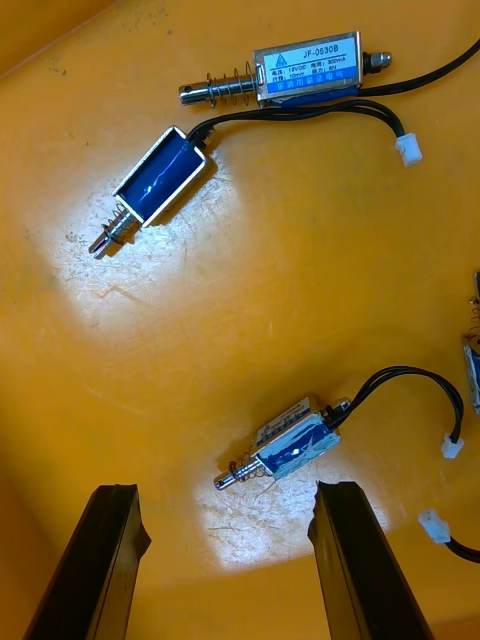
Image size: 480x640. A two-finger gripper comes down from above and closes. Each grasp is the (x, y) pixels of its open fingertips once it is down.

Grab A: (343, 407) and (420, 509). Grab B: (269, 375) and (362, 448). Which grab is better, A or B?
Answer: B

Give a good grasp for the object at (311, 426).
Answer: [[259, 396], [326, 467]]

